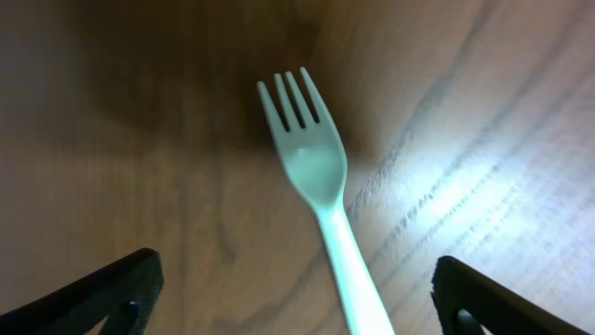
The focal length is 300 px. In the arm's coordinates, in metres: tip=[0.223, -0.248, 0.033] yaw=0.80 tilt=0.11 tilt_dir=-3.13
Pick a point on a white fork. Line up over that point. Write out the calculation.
White fork: pixel (310, 150)
Spot straight below the gripper: (302, 208)
Error right in the image ≈ 0.003 m
Error up in the image ≈ 0.029 m
Image right, in the arm's axes = (cos(yaw), sin(yaw)) = (cos(0.80), sin(0.80)) = (0.697, 0.717)
Image up, in the arm's axes = (-sin(yaw), cos(yaw)) = (-0.717, 0.697)
Move = error right · image right + error up · image up = 0.003 · (0.697, 0.717) + 0.029 · (-0.717, 0.697) = (-0.019, 0.022) m
Target = tip + move = (0.223, -0.248) + (-0.019, 0.022) = (0.204, -0.226) m
Length of the move = √((-0.019)² + 0.022²) = 0.029 m
Lined up already (within 0.02 m)? 0.029 ≥ 0.02, so no
